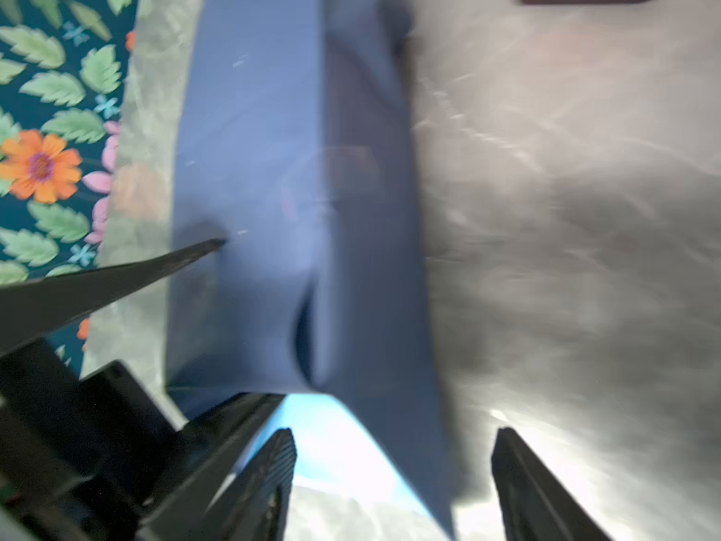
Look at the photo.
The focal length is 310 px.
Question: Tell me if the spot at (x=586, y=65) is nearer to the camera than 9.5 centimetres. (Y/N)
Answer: N

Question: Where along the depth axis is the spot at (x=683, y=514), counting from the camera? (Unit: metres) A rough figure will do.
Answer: 0.10 metres

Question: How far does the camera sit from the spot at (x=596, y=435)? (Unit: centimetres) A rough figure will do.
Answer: 12 centimetres

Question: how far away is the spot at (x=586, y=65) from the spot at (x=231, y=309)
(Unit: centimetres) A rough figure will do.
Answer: 19 centimetres

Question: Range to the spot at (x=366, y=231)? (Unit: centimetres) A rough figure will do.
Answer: 13 centimetres

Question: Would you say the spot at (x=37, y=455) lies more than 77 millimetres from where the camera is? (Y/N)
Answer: Y

